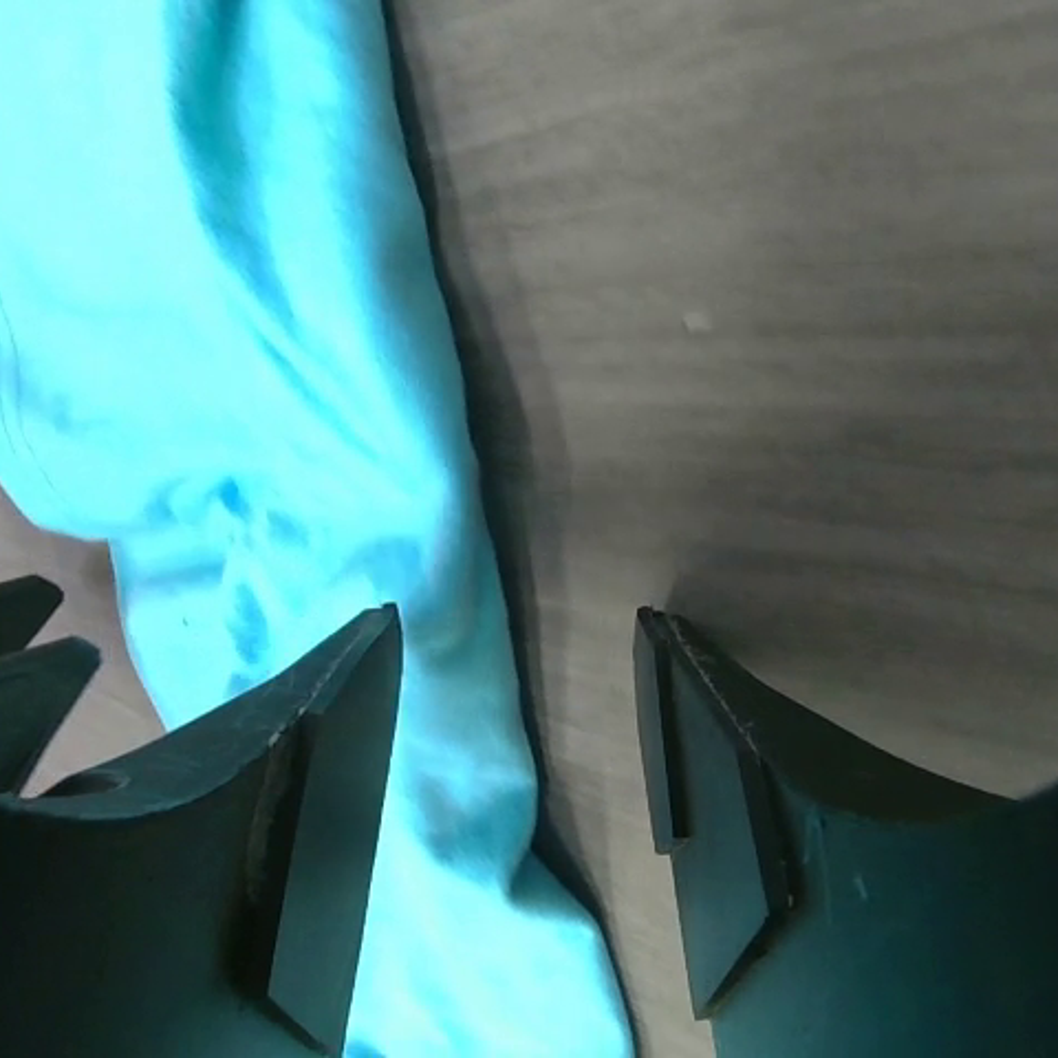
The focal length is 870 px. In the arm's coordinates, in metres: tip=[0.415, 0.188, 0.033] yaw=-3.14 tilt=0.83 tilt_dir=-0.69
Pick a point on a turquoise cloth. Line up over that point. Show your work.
Turquoise cloth: pixel (214, 384)
Spot straight below the gripper: (579, 597)
Offset right in the picture ≈ -0.081 m
Offset up in the picture ≈ 0.032 m
Picture right, in the arm's axes = (cos(yaw), sin(yaw)) = (cos(-3.14), sin(-3.14)) = (-1.000, -0.002)
Picture up, in the arm's axes = (-sin(yaw), cos(yaw)) = (0.002, -1.000)
Move = offset right · picture right + offset up · picture up = -0.081 · (-1.000, -0.002) + 0.032 · (0.002, -1.000) = (0.081, -0.032) m
Target = tip + move = (0.415, 0.188) + (0.081, -0.032) = (0.496, 0.156) m
Length of the move = √(0.081² + (-0.032)²) = 0.087 m
Lined up to begin with (within 0.02 m)? 0.087 ≥ 0.02, so no
